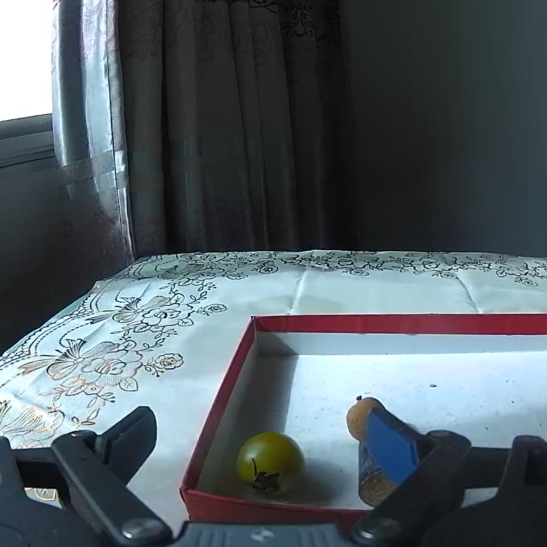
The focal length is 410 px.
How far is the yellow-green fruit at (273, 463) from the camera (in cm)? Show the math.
Real span ≈ 3.2 cm
Opposite edges: (241, 447), (299, 476)
Apparent span = √((299 - 241)² + (476 - 447)²) = 65 px
Distance from the camera = focal length · real span / apparent span = 410 · 3.2 / 65 = 20.2 cm
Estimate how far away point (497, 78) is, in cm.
85.9
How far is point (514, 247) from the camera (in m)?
1.009
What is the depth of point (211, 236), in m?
0.752
